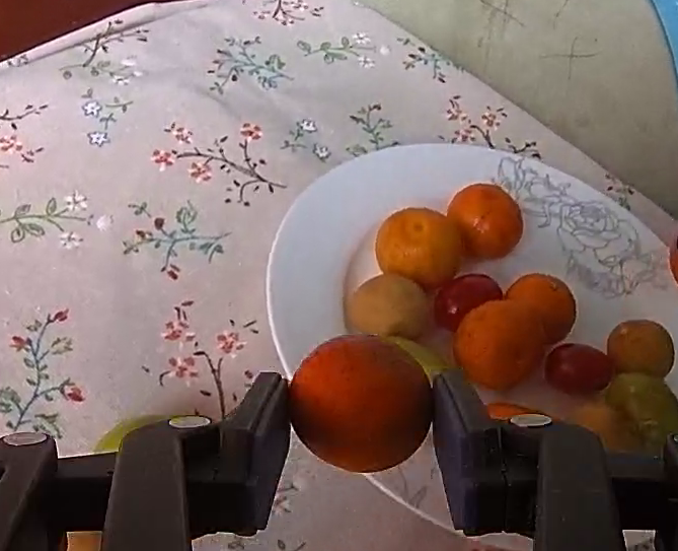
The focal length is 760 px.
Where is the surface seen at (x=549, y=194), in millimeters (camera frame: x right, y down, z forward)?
(102, -38, 354)

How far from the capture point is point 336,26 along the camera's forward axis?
42.5 cm

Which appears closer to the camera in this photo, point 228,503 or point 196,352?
point 228,503

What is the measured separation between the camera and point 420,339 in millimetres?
276

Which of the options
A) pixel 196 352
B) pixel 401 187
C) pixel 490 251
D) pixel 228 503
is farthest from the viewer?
pixel 401 187

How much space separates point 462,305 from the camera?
284 mm

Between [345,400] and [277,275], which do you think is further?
[277,275]

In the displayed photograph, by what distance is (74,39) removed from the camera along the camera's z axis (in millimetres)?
364

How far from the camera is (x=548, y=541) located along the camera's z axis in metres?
0.075

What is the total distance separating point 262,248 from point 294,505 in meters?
0.112

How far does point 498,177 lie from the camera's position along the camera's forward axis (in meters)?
0.354

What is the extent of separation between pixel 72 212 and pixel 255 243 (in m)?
0.076

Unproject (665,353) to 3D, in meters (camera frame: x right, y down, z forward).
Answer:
(0.128, 0.033, 0.279)

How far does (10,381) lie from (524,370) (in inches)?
6.98

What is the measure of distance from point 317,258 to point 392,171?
6.7 cm

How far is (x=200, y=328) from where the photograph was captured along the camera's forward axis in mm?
272

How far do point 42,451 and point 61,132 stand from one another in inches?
10.02

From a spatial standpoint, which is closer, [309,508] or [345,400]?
[345,400]

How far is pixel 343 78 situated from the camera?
1.301 feet

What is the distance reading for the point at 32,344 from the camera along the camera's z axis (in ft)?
0.813

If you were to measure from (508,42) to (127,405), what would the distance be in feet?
0.945

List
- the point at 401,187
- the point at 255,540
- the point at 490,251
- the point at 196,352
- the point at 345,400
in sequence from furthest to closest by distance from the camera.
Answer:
1. the point at 401,187
2. the point at 490,251
3. the point at 196,352
4. the point at 255,540
5. the point at 345,400

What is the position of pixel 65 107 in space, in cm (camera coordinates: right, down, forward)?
(-12.7, -7.5, 32.7)
